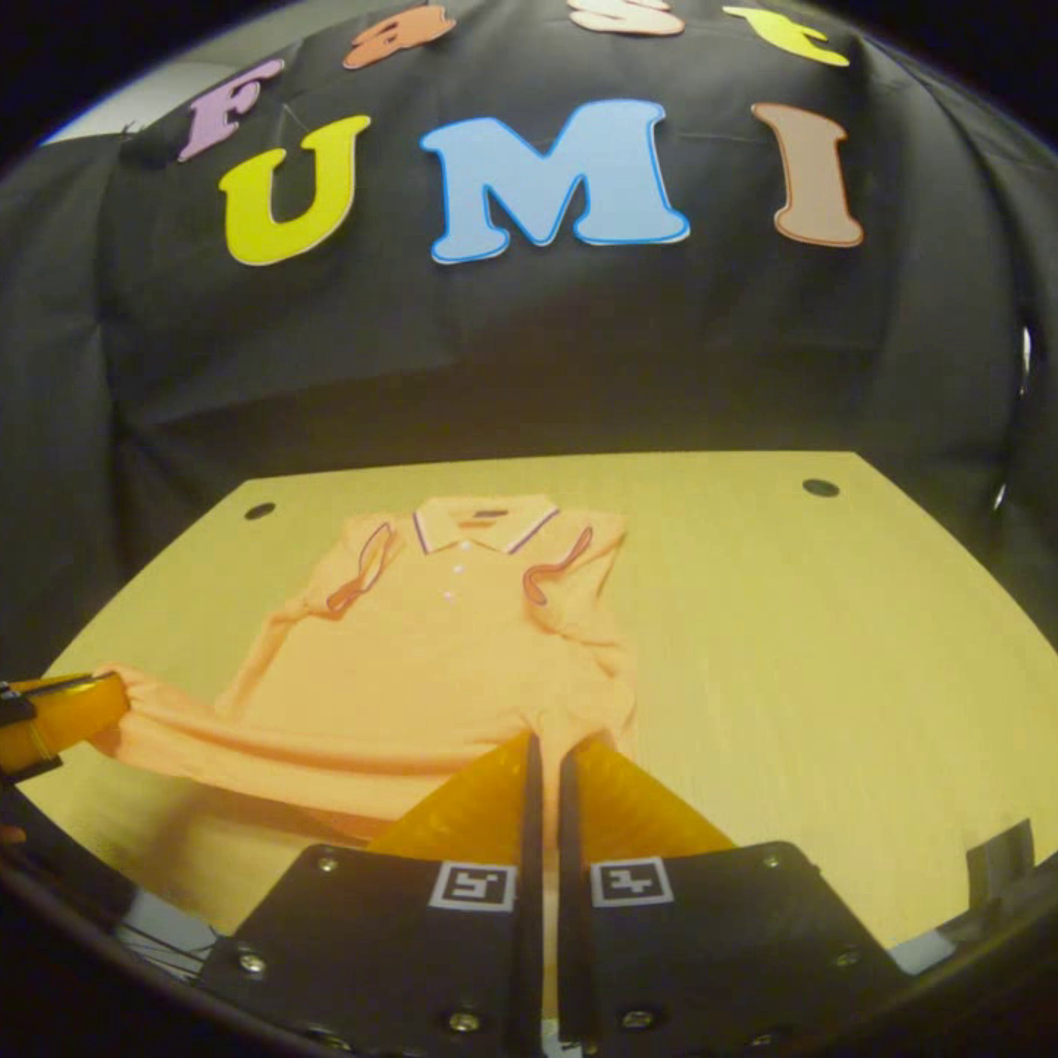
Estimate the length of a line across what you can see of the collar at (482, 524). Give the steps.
Real size ≈ 15.8 cm
Opposite edges: (415, 524), (544, 524)
Size in pixels = 544 − 415 = 129 px
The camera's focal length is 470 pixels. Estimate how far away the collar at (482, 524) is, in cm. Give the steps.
Distance from the camera = focal length × real size ÷ size in pixels = 470 × 15.8 ÷ 129 = 57.6 cm
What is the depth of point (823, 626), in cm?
35.7
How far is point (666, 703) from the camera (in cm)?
31.5
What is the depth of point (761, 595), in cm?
40.6
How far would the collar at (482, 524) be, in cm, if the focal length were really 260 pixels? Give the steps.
Distance from the camera = focal length × real size ÷ size in pixels = 260 × 15.8 ÷ 129 = 31.8 cm
